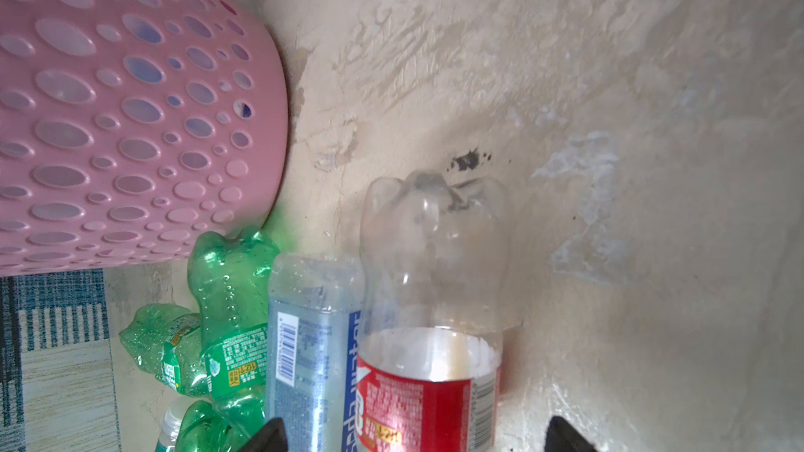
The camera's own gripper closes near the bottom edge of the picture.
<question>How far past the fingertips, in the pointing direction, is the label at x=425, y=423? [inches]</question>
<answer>0.4 inches</answer>
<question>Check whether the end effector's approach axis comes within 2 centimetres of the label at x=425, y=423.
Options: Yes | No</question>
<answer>Yes</answer>
